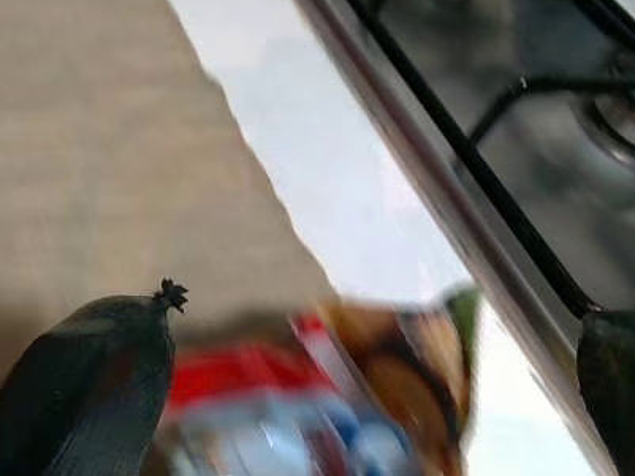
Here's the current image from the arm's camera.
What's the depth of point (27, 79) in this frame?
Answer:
Roughly 21.1 cm.
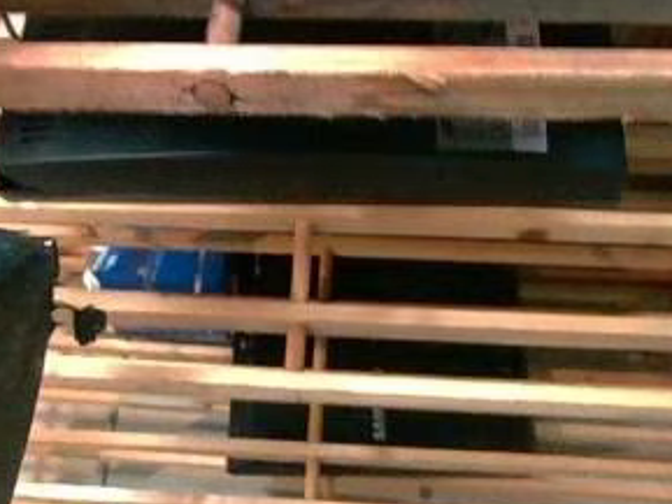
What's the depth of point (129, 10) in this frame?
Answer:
Roughly 21.3 cm.
